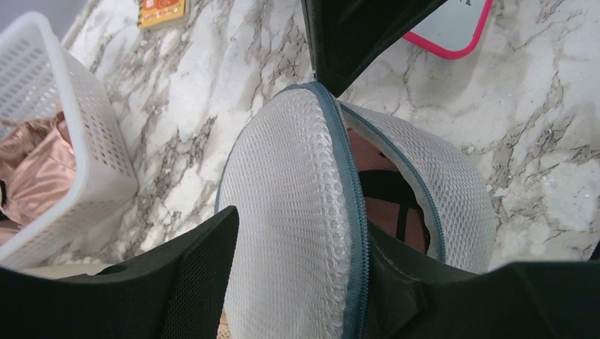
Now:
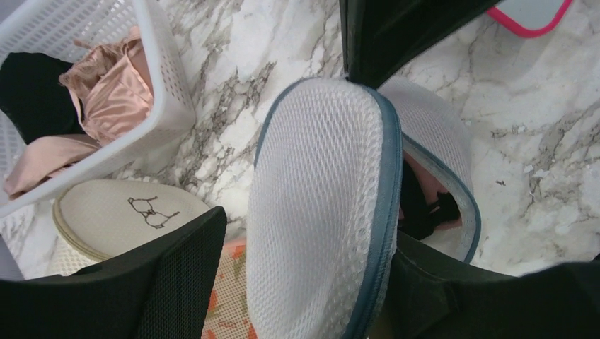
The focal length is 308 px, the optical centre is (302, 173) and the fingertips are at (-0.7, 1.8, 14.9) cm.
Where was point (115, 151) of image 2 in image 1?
[36, 231]
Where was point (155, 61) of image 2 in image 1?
[77, 128]
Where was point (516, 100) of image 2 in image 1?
[459, 121]
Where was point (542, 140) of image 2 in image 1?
[493, 157]
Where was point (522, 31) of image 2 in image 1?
[447, 53]
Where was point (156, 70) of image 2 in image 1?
[78, 138]
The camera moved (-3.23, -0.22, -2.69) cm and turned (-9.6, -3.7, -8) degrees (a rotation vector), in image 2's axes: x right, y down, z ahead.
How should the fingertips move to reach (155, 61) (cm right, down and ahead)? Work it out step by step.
In image 1: (77, 128)
Lens distortion: small
With the camera's turn undone = (77, 128) rotated by (9.6, 3.7, 8) degrees = (108, 47)
Shift in x = 108 − 155 = -47 px
Pixels from centre = 108 − 302 = -194 px
Depth = (focal length × move right − pixels from centre × move ahead) / shift = (308 × (-3.23) − (-194) × (-2.69)) / (-47) = (-994.84 − 521.86) / (-47) = -1516.7 / (-47) = 32.3 cm
Right of the camera ≈ -15.7 cm
Down from the camera ≈ -11.9 cm
From the fingertips = (right, down, depth) − fingertips = (-15.7, -11.9, 32.3) − (-0.7, 1.8, 14.9) = (-15.0, -13.7, 17.4) cm
Between the fingers? no
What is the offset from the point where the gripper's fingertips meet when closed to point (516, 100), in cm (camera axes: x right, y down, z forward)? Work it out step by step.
In image 1: (459, 121)
Lens distortion: small, but there's too little parallax to triangulate reliably
Depth ≈ 28.9 cm
Right of the camera ≈ 20.3 cm
Down from the camera ≈ -6.9 cm
From the fingertips = (right, down, depth) − fingertips = (20.3, -6.9, 28.9) − (-0.7, 1.8, 14.9) = (21.0, -8.7, 14.0) cm
Between the fingers? no
